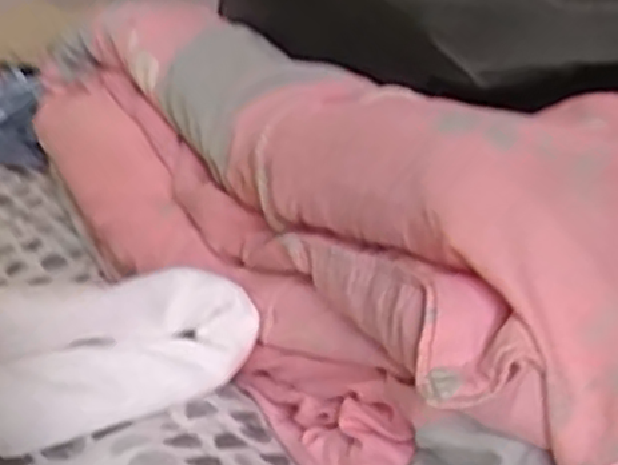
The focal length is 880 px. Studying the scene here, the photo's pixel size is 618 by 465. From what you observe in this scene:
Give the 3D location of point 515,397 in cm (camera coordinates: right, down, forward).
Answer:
(7.6, 6.0, 32.3)

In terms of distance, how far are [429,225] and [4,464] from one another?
219 millimetres

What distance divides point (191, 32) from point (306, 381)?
38.7 cm

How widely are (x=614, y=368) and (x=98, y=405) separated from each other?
233 millimetres

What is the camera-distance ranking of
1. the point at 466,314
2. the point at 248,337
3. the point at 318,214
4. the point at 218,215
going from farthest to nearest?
the point at 218,215
the point at 248,337
the point at 318,214
the point at 466,314

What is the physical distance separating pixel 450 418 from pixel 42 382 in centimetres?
19.4

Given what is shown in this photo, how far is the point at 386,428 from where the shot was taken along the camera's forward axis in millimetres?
386

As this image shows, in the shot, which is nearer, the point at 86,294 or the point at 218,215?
the point at 86,294

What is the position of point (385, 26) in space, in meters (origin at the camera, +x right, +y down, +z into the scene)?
(0.051, -0.140, 0.606)

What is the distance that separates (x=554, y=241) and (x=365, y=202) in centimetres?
8.2

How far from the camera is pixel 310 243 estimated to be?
1.420 feet

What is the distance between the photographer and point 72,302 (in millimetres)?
440

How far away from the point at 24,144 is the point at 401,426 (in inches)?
23.17

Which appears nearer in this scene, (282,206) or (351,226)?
(351,226)

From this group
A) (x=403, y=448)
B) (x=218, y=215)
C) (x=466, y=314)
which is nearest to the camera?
(x=466, y=314)

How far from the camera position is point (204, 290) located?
0.480 m

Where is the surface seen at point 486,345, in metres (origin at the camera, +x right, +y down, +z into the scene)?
(0.064, 0.041, 0.320)

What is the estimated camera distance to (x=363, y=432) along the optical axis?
0.383 meters

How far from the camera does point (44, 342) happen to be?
422 mm

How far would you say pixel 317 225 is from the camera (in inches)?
16.95

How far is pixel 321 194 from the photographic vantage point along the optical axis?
418mm

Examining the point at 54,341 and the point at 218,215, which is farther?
the point at 218,215

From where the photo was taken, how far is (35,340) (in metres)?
0.422
